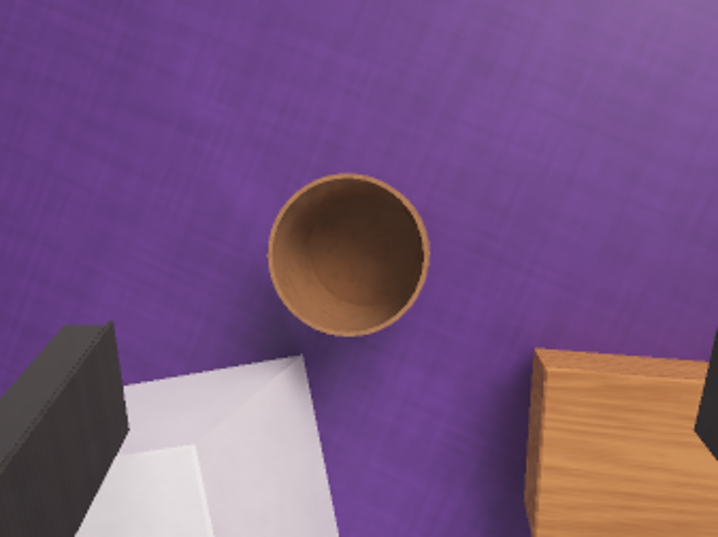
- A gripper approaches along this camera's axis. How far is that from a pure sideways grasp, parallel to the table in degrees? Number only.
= 80
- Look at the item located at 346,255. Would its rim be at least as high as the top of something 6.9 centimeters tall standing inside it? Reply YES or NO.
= NO
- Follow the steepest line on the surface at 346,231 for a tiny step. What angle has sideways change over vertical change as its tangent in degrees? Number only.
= 90
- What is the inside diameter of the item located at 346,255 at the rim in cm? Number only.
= 4.4
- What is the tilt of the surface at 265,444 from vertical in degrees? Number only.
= 0
